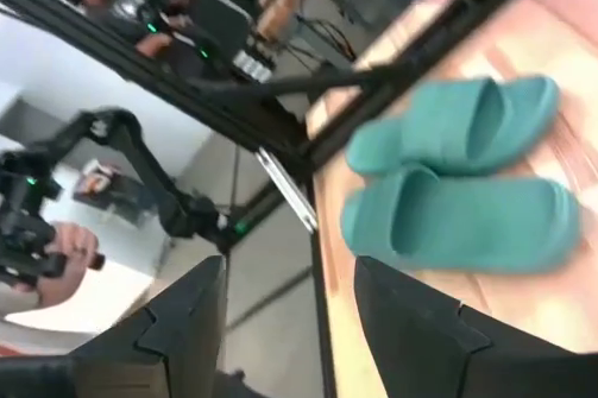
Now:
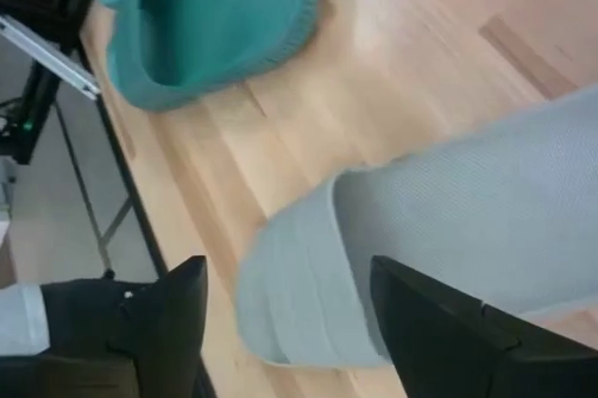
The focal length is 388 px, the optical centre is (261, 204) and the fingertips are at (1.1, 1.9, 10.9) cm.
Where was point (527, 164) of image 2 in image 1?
out of view
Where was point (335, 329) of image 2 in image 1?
out of view
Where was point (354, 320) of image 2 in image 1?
out of view
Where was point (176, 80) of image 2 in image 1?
[407, 251]
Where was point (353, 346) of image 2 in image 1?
out of view
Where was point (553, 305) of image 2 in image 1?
out of view
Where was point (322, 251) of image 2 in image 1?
out of view
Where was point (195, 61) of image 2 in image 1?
[430, 243]
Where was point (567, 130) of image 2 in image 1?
out of view
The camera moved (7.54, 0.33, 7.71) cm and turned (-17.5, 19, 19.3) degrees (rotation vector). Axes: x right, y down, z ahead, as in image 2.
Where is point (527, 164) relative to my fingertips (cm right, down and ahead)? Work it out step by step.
In image 1: out of view, so can't triangulate
Depth ≈ 16.5 cm
Right of the camera = (x - centre x) * depth / focal length = (527 - 261) * 16.5 / 388 = 11.3 cm
Down from the camera = (y - centre y) * depth / focal length = (164 - 204) * 16.5 / 388 = -1.7 cm
Offset = (right, down, depth) - fingertips = (11.3, -1.7, 16.5) - (1.1, 1.9, 10.9) = (10.2, -3.6, 5.6) cm
Would the fingertips close on that exact spot? no
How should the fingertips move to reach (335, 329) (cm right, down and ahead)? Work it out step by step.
In image 1: out of view, so can't triangulate
Depth ≈ 18.4 cm
Right of the camera = (x - centre x) * depth / focal length = (335 - 261) * 18.4 / 388 = 3.5 cm
Down from the camera = (y - centre y) * depth / focal length = (329 - 204) * 18.4 / 388 = 5.9 cm
Offset = (right, down, depth) - fingertips = (3.5, 5.9, 18.4) - (1.1, 1.9, 10.9) = (2.4, 4.0, 7.5) cm
Would the fingertips close on that exact spot? no
